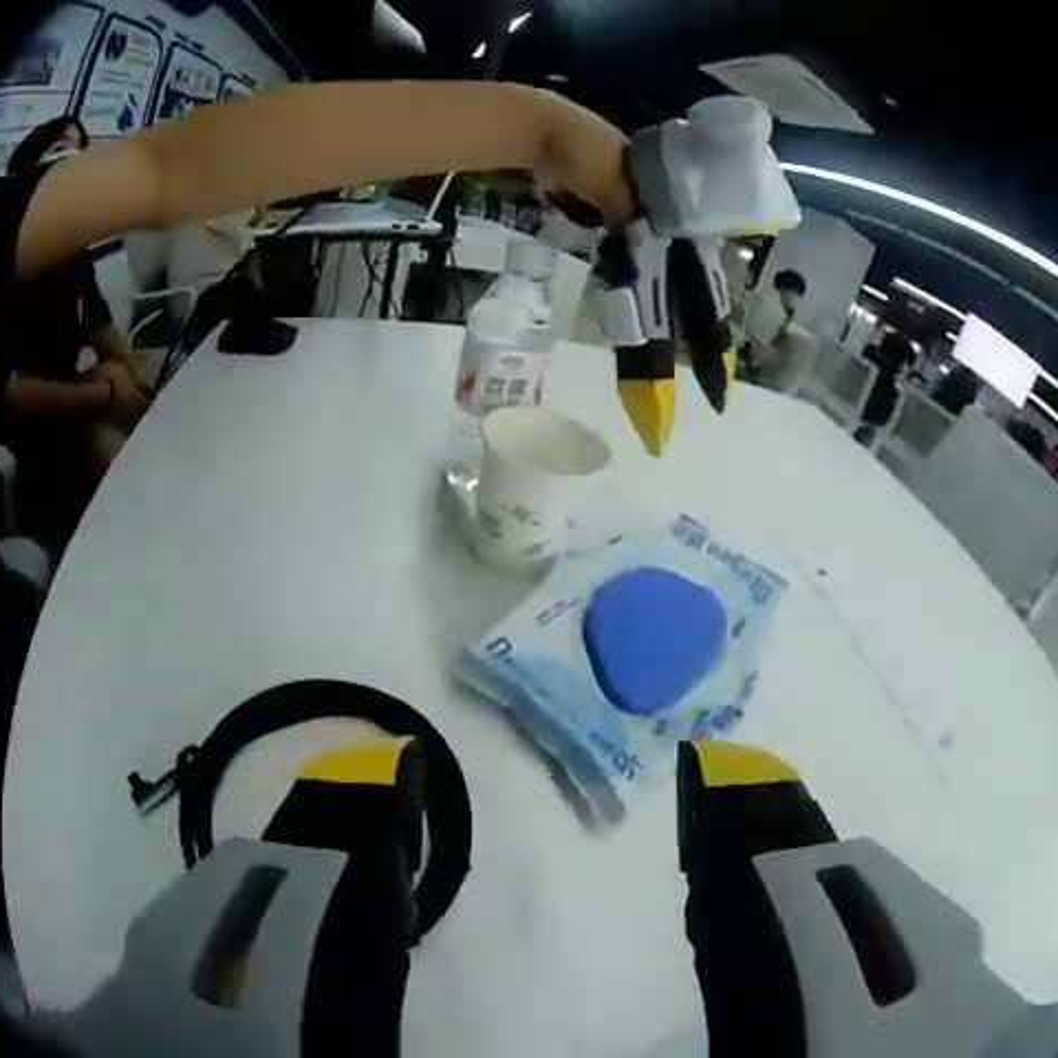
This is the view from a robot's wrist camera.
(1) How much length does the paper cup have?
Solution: Roughly 8.8 centimeters.
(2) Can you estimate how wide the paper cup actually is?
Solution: Something like 5.7 centimeters.
